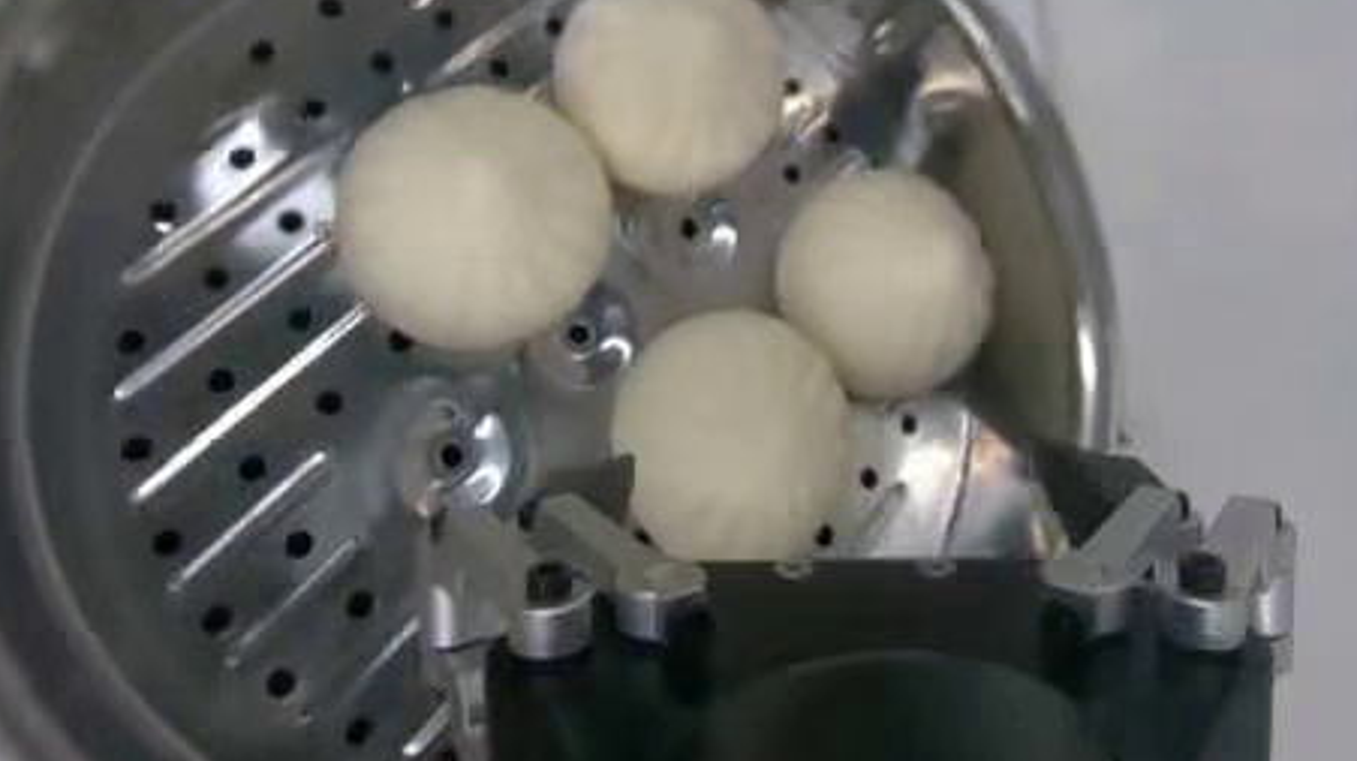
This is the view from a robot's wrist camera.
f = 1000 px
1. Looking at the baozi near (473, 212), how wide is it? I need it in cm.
It's about 7.4 centimetres across.
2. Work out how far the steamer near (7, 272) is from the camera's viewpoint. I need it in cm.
The steamer near (7, 272) sits about 23.7 centimetres away.
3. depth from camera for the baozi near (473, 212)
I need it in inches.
Maybe 10.2 inches.
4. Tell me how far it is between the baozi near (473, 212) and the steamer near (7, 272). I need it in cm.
I'd say 11.0 centimetres.
